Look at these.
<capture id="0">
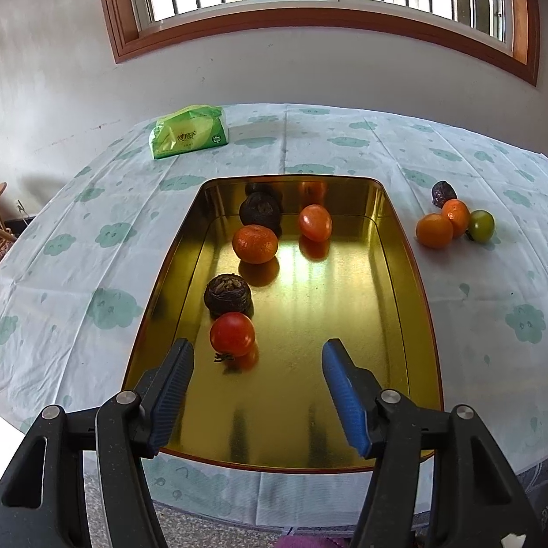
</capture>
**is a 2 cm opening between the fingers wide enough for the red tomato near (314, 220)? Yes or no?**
No

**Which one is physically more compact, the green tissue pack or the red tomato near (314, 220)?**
The red tomato

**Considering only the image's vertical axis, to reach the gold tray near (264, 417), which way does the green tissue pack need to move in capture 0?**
Down

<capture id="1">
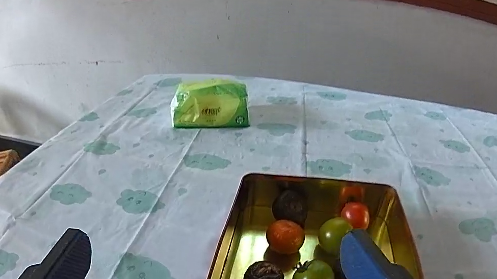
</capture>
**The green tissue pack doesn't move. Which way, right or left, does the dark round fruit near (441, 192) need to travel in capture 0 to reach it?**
Left

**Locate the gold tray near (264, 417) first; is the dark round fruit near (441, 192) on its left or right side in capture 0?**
Right

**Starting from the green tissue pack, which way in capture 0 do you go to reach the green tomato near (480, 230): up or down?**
Down

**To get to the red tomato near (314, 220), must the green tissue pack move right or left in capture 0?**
Right

